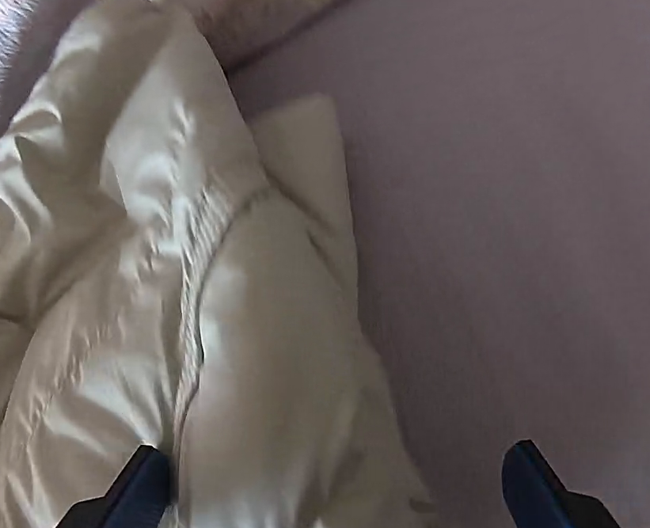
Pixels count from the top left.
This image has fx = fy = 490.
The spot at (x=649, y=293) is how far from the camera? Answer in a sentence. The camera is 117 mm from the spot at (x=649, y=293).
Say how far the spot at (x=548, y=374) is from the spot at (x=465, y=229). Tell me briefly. ~51 mm
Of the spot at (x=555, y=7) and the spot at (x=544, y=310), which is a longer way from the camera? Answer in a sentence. That would be the spot at (x=555, y=7).
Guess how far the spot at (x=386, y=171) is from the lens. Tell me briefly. Estimated at 169 mm.
